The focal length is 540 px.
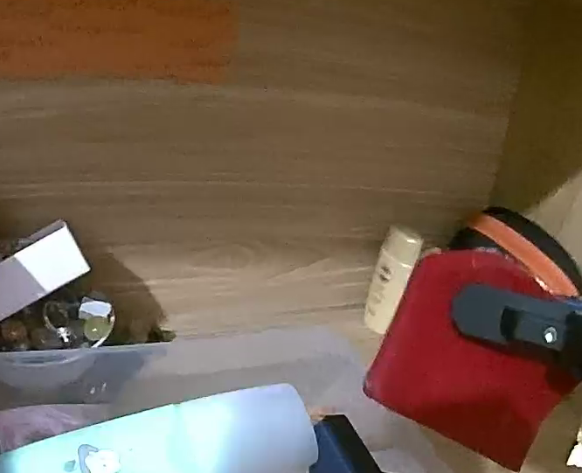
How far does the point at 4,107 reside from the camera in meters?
0.325

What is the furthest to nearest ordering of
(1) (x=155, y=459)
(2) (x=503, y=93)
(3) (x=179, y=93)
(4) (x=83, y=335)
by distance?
(2) (x=503, y=93) → (3) (x=179, y=93) → (4) (x=83, y=335) → (1) (x=155, y=459)

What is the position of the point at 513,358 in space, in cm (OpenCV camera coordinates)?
(8.2, 4.0, 17.8)

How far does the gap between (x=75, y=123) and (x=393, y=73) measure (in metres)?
0.272

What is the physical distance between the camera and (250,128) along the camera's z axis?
420mm

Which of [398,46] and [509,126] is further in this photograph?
[509,126]

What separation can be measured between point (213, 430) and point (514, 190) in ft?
1.694

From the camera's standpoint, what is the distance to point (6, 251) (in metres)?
0.324

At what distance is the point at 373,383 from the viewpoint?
7.13 inches

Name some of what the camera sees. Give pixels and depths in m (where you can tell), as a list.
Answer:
- clear plastic box (244, 360)
- small white box (34, 268): 0.309 m
- red pouch (453, 373): 0.180 m
- pale mint tube (152, 461): 0.097 m

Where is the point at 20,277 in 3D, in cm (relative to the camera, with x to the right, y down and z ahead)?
(-16.8, 2.4, 30.6)

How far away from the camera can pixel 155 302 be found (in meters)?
0.443

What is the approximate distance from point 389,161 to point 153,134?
0.222 m

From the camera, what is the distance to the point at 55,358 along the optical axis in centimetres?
27.7

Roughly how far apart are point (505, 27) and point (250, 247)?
34.5 cm

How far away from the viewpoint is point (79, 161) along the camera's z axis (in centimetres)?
36.6

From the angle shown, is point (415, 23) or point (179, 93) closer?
point (179, 93)

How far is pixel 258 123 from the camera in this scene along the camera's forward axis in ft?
1.380
